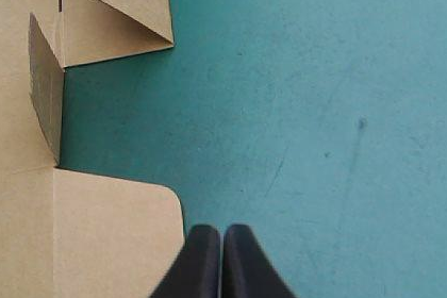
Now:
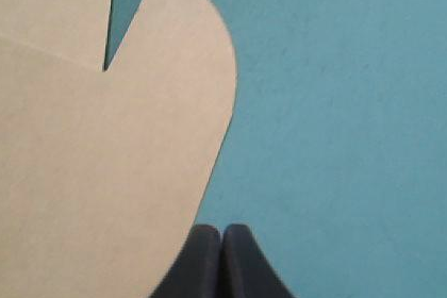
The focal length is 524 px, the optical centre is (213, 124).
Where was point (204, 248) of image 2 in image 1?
on the gripper
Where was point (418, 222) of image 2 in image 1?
out of view
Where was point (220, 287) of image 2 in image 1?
on the gripper
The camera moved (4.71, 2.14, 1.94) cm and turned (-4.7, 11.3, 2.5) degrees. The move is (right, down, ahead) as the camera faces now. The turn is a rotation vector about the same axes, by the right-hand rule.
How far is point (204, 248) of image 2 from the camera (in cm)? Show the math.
Same point in image 1: it moves with the camera, so can't triangulate
Depth by eye ≈ 10.4 cm
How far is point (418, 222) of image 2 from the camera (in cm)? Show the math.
Same point in image 1: out of view, so can't triangulate
Depth by eye ≈ 37.6 cm
